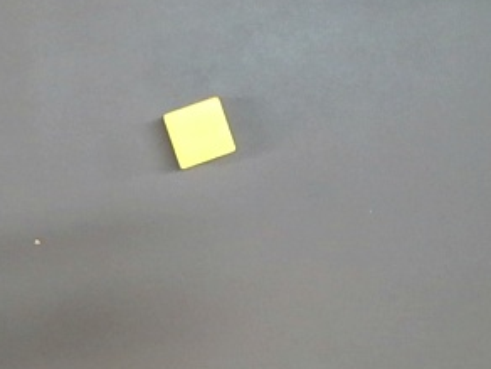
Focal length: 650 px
Teleop here, how wide is the yellow block so I can set the jaws?
Answer: 4.9 centimeters
